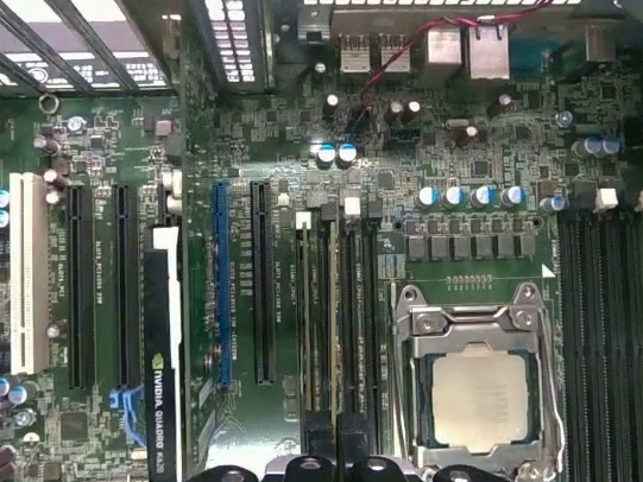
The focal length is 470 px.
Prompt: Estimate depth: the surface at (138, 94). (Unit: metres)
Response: 0.214 metres.

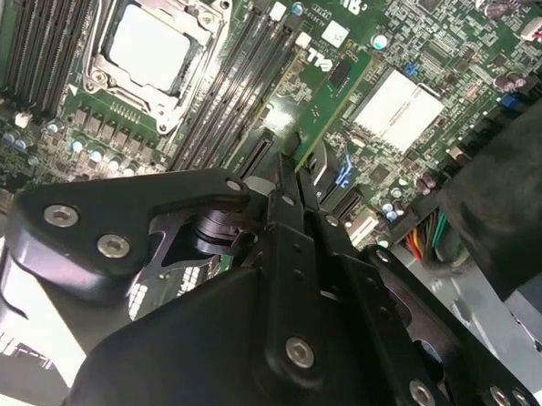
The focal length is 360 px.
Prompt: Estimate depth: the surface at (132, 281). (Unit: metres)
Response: 0.074 metres.

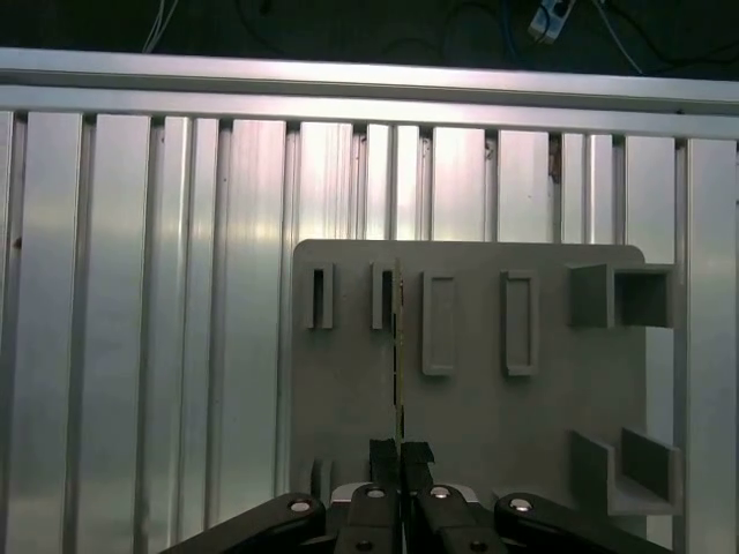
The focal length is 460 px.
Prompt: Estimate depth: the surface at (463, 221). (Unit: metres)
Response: 0.274 metres.

